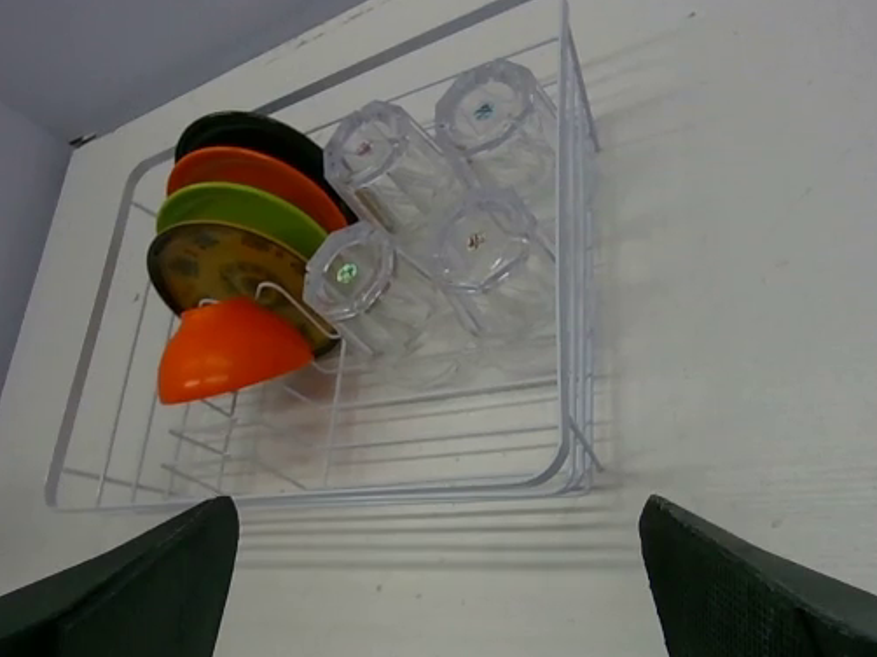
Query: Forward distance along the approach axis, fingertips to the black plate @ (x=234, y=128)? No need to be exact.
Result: 371 mm
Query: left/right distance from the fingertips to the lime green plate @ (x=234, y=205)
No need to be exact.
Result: Left 137 mm
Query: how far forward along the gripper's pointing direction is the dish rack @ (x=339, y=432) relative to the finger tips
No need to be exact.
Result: 239 mm
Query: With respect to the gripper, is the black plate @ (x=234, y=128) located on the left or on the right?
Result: Left
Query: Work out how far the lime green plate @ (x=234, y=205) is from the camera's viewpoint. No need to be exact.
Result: 462 mm
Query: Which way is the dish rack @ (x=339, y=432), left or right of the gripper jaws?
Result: Left
